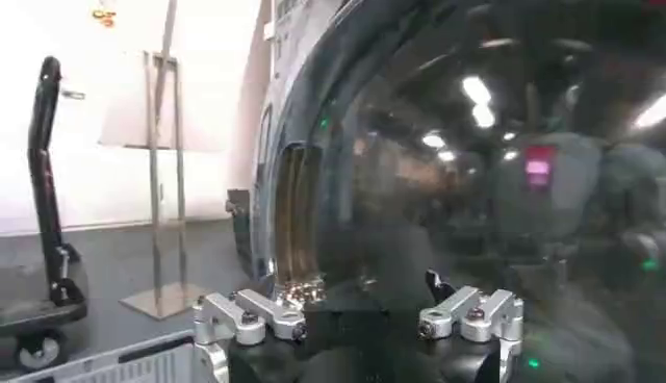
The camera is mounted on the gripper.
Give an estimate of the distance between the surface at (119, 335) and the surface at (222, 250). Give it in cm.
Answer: roughly 109.6 cm
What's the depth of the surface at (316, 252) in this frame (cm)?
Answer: roughly 40.2 cm
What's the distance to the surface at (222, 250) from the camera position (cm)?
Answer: roughly 228.3 cm
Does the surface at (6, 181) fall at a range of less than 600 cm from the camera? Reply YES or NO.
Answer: YES
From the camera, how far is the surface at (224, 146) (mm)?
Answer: roughly 1660 mm
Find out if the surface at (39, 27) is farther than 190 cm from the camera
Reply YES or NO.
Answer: YES
